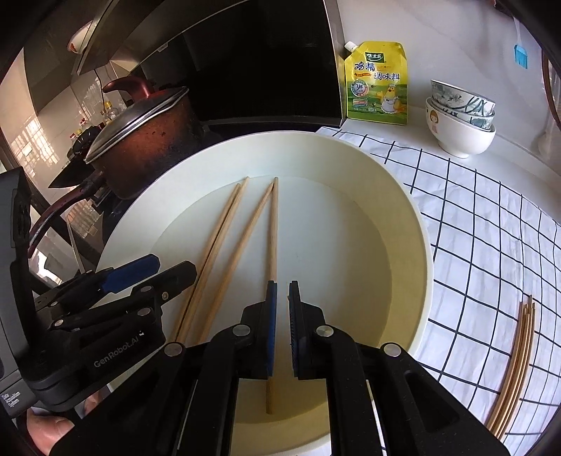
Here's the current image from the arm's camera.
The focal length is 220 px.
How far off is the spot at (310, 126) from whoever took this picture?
38.4 cm
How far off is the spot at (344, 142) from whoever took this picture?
17.7 cm
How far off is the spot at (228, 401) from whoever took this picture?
4.6 cm
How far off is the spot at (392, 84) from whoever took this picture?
28.5 cm
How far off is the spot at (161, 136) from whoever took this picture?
21.3 cm
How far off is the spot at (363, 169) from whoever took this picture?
17.4 cm
